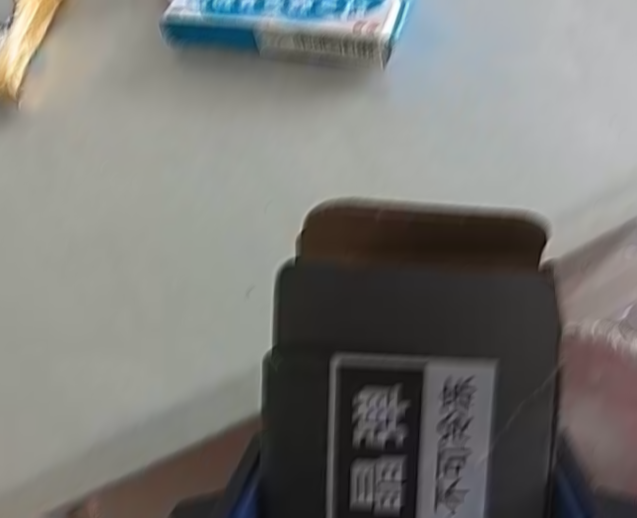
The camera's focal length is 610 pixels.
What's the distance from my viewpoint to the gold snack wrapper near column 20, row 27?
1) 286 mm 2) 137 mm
1
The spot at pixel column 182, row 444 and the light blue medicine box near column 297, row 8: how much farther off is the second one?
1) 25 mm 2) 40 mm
2
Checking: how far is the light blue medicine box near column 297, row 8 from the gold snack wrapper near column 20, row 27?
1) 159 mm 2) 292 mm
1
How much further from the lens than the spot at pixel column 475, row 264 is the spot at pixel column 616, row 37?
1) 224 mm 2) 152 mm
2
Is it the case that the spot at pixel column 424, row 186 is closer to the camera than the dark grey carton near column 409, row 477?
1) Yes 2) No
2
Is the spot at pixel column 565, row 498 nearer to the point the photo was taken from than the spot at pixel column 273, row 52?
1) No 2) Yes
2
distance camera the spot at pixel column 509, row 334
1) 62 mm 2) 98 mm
2
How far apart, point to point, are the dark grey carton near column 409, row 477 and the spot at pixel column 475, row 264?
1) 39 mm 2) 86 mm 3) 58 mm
1
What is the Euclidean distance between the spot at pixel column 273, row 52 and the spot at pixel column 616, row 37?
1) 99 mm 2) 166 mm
2
